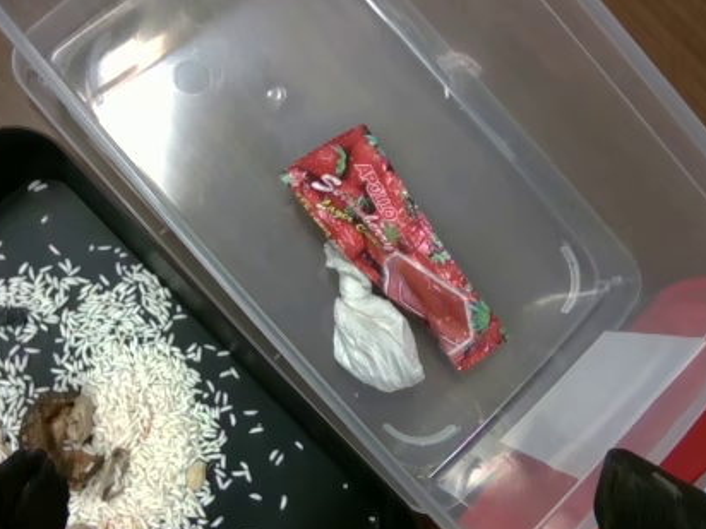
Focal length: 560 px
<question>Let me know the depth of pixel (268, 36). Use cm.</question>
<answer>Pixel (268, 36) sits about 30.6cm away.</answer>
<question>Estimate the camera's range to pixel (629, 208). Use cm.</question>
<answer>29.4cm.</answer>
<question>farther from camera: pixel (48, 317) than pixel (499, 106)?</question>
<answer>No</answer>
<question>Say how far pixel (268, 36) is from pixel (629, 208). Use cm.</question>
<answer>Somewhere around 21.3cm.</answer>
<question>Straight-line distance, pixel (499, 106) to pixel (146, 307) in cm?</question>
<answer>Estimated: 22.0cm.</answer>
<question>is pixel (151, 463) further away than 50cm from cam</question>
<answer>No</answer>
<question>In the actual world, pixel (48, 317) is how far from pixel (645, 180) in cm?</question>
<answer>Best guess: 29.1cm.</answer>
